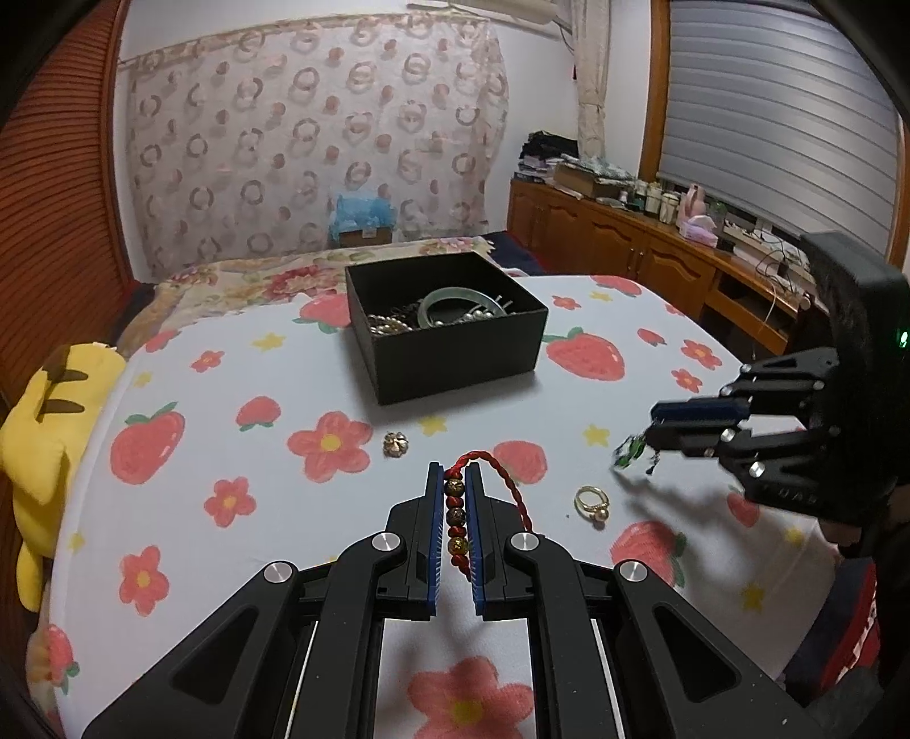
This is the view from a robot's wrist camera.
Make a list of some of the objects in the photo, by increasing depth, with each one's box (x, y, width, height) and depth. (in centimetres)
gold ring: [574, 485, 35, 38], 17.9 cm
black box: [346, 252, 202, 153], 22.7 cm
wooden cabinet: [634, 237, 81, 82], 112.8 cm
wooden cabinet: [577, 213, 69, 66], 147.4 cm
cardboard box: [553, 163, 69, 36], 147.8 cm
wooden cabinet: [532, 198, 52, 75], 177.5 cm
cardboard box: [338, 227, 55, 21], 180.2 cm
blue plastic bag: [329, 194, 66, 48], 180.9 cm
wooden cabinet: [507, 185, 32, 64], 205.5 cm

